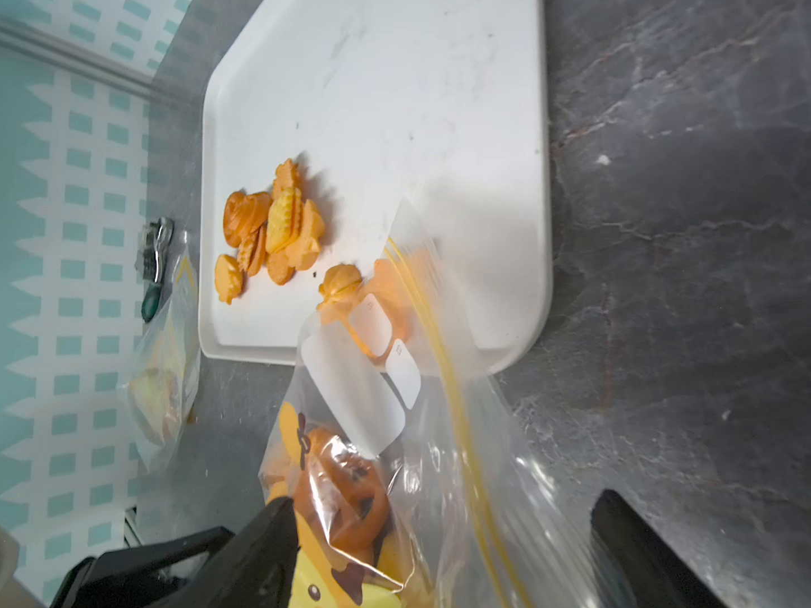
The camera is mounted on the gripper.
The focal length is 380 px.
> In the wrist cam, what up/down offset separates the end effector's pointing axis from the ziploc bag seen at <445, 564>?
2.5 inches down
> Is the white tray seen at <389, 82> left or right of the robot hand?
left
> What distance along the pointing axis separates the jaws from the white tray seen at <389, 82>?
approximately 7.3 inches
> How much approach distance remains between the fingertips and the ziploc bag seen at <445, 564>?
approximately 1.2 inches
> In the gripper's own coordinates, how far up or down is the white tray seen at <389, 82> from its approach axis?
4.0 inches up
